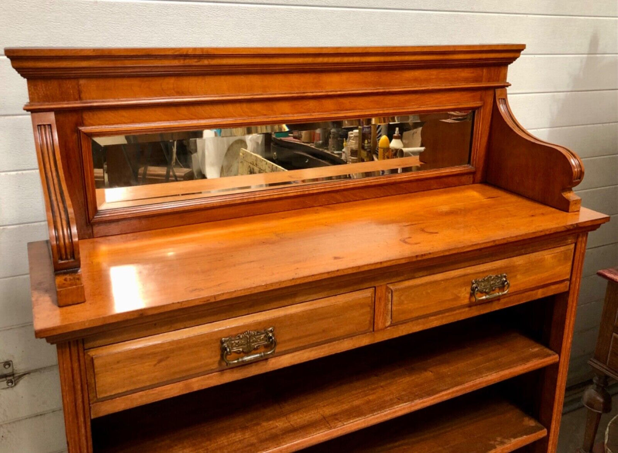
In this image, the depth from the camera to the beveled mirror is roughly 191 cm.
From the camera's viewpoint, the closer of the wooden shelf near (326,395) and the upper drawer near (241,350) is the upper drawer.
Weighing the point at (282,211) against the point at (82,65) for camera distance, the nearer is the point at (82,65).
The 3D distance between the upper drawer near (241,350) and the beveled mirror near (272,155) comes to 48 cm.
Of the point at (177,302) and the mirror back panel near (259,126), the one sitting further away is the mirror back panel near (259,126).
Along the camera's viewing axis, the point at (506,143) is 208 cm out.
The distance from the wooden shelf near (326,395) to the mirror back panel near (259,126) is 59 cm.
